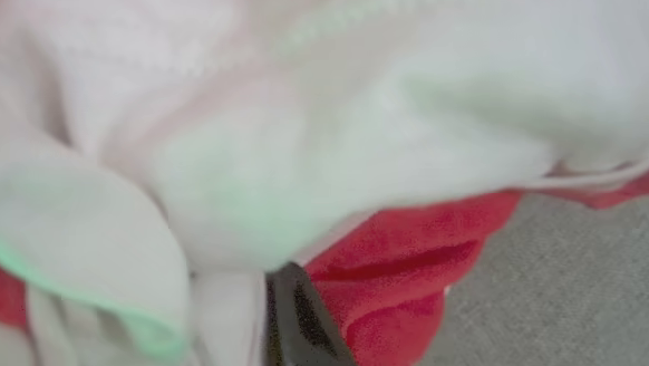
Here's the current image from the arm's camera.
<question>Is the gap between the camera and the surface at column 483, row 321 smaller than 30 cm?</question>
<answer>yes</answer>
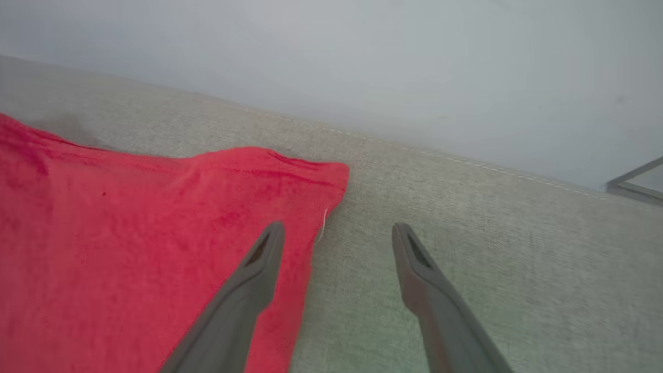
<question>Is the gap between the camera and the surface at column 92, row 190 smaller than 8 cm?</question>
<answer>no</answer>
